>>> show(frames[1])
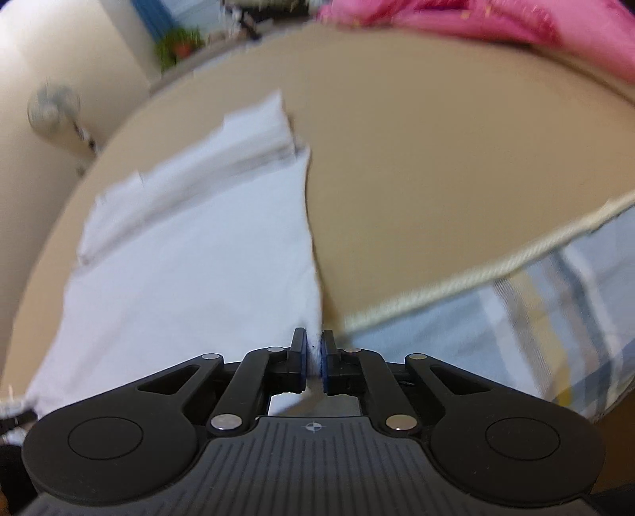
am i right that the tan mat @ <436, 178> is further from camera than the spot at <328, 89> nope
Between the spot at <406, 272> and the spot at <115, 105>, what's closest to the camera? the spot at <406, 272>
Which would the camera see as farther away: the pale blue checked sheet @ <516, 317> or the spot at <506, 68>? the spot at <506, 68>
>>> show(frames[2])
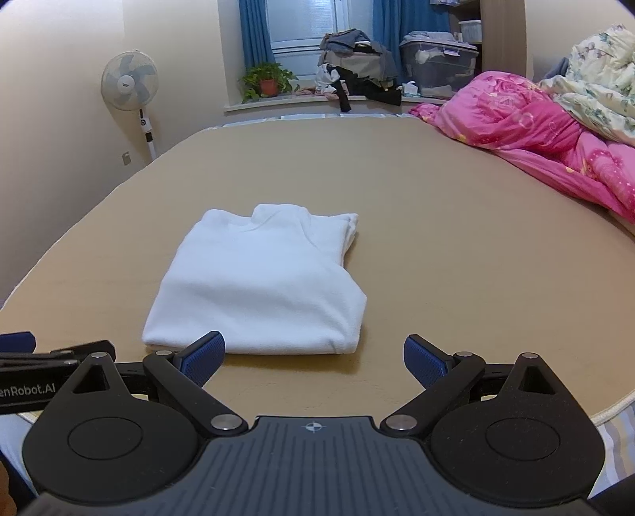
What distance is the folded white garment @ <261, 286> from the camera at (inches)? about 12.1 inches
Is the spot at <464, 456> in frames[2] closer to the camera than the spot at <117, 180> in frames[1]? yep
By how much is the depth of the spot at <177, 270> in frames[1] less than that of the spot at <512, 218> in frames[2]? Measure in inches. 7.4 inches
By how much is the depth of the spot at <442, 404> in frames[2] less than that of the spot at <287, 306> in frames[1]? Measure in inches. 7.0 inches
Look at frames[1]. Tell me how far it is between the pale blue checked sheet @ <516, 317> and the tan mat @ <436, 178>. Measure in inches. about 6.6 inches
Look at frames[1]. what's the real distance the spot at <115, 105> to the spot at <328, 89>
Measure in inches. about 82.4 inches
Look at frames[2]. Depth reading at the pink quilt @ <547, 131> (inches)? about 27.6 inches
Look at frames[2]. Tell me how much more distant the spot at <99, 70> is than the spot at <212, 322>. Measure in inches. about 39.8 inches
